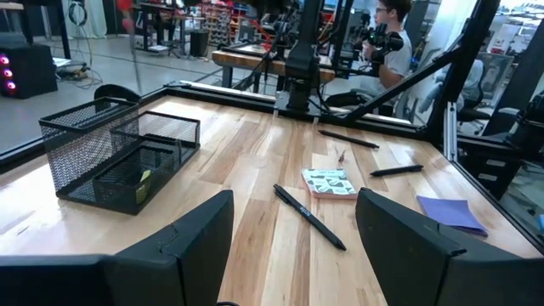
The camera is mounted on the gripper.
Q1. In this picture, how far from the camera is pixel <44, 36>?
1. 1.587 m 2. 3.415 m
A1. 2.

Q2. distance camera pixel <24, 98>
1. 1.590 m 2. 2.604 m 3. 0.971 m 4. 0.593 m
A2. 2.

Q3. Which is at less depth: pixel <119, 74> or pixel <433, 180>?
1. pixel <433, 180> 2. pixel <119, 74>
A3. 1.

